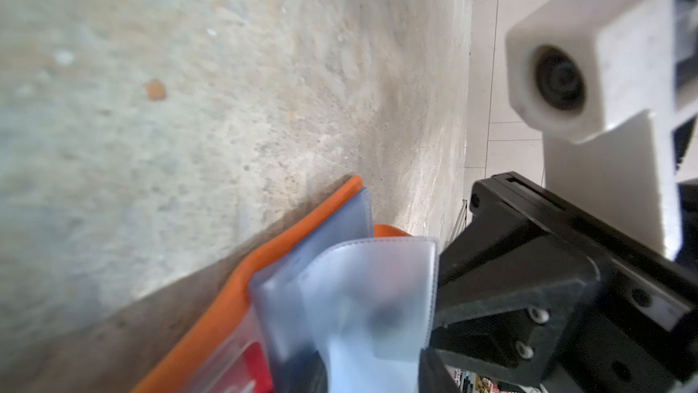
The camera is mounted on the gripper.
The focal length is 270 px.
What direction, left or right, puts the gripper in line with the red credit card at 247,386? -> Left.
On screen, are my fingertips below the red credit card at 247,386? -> No.
